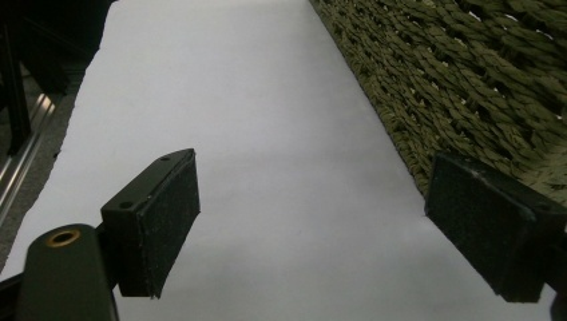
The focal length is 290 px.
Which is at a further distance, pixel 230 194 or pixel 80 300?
pixel 230 194

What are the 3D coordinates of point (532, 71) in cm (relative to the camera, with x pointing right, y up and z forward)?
(7.3, 2.6, 8.4)

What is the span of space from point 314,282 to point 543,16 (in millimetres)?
112

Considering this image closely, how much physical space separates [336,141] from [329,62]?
0.262 feet

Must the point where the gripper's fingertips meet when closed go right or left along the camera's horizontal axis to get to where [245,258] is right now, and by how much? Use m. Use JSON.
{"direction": "left", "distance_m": 0.026}

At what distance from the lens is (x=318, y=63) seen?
213mm

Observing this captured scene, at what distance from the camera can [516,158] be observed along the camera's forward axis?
0.298 ft

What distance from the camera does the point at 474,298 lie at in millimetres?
111

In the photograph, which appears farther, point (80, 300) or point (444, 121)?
point (444, 121)

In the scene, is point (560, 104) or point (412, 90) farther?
point (412, 90)

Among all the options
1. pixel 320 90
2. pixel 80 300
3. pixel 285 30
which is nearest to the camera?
pixel 80 300

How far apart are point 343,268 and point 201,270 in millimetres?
58

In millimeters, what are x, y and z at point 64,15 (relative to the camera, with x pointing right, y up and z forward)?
(-809, 539, 1069)

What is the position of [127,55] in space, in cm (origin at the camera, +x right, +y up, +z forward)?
(-11.4, 7.7, 21.2)

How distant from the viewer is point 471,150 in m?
0.106

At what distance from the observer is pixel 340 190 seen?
0.470ft

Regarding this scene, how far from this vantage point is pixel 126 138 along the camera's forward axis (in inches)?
6.31

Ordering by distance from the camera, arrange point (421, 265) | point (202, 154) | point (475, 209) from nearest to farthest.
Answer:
point (475, 209) < point (421, 265) < point (202, 154)

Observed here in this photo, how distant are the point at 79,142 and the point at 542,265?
0.195 metres

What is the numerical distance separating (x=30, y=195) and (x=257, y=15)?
113.3cm

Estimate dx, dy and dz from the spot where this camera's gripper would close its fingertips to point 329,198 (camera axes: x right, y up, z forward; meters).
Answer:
(0.012, -0.012, 0.028)

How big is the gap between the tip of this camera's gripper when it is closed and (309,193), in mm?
31

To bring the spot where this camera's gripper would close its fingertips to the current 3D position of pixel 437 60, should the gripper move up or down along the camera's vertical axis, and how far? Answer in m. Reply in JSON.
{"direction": "up", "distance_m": 0.048}

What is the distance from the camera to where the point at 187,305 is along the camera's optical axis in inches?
4.25

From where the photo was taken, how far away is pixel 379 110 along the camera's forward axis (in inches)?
6.72

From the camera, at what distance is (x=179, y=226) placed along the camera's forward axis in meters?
0.084

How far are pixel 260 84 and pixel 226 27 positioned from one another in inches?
3.36
